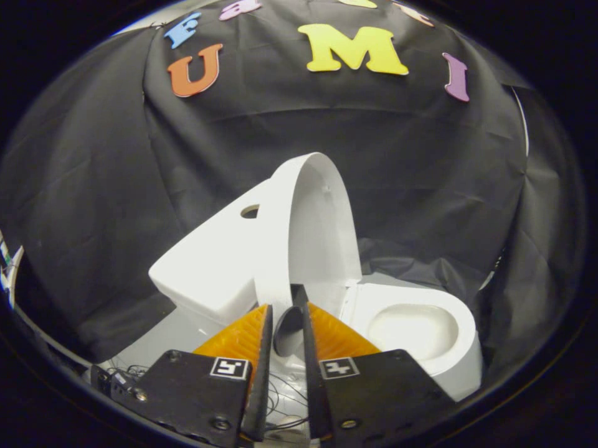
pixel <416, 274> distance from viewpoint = 1012 mm
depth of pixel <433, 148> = 648 mm
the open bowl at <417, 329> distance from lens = 431 mm
